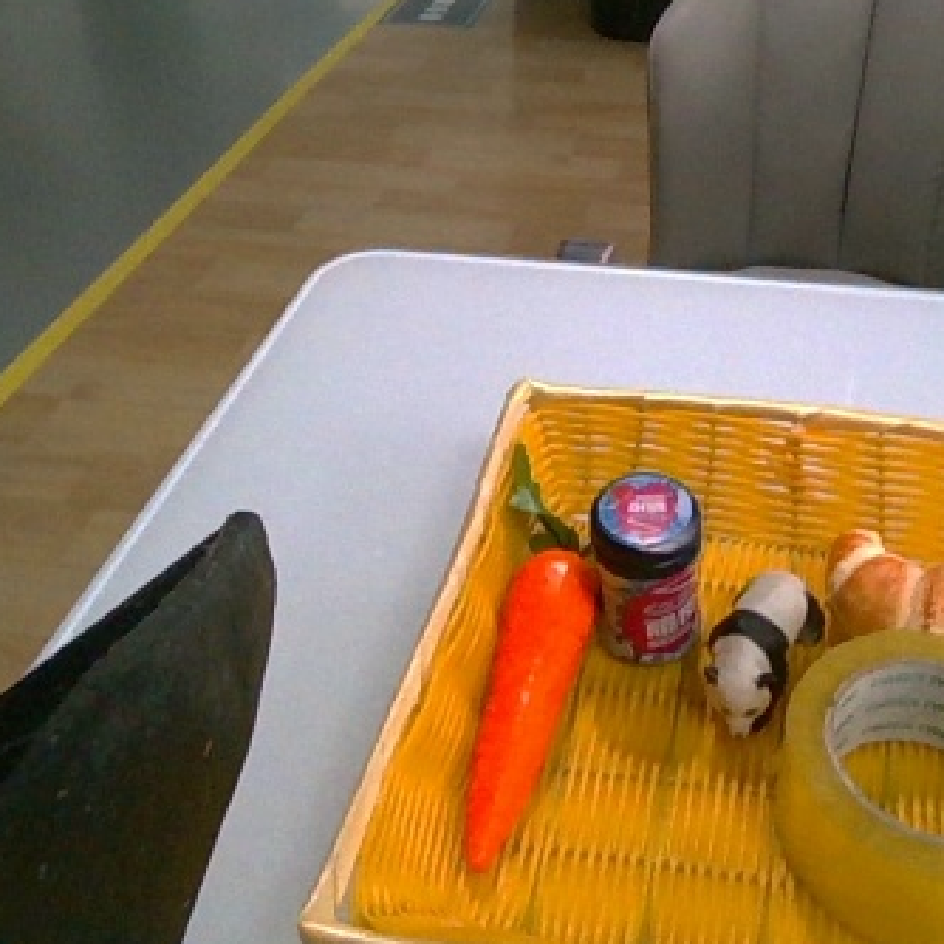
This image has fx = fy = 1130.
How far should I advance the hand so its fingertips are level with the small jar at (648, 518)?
Something like 28.8 cm.

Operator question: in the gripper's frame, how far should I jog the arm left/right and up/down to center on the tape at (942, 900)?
The in-plane displacement from the gripper axis to the tape at (942, 900) amounts to 10.3 cm right and 28.7 cm down.

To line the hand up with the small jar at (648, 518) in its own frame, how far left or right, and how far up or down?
It's 0.7 cm right and 23.5 cm down in the gripper's frame.

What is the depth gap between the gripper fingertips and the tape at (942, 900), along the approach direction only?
Close to 15.2 cm.

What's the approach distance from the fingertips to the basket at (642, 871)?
Around 18.6 cm forward.

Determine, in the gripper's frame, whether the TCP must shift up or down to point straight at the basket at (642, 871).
In the end effector's frame, pointing straight at the basket at (642, 871) requires the gripper to move down.

